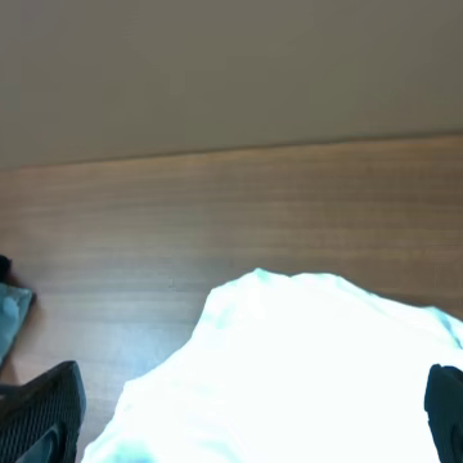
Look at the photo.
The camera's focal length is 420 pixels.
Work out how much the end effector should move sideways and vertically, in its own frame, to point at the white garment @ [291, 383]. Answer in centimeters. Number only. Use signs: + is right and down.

(2.7, 25.9)

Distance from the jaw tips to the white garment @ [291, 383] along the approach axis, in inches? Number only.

10.3

